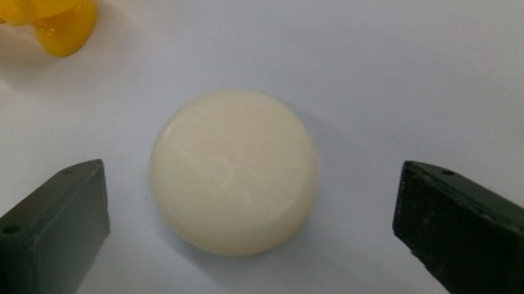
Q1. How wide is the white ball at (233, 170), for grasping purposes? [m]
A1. That'd be about 0.064 m.

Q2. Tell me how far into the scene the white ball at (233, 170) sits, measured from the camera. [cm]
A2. It's 12.4 cm away.

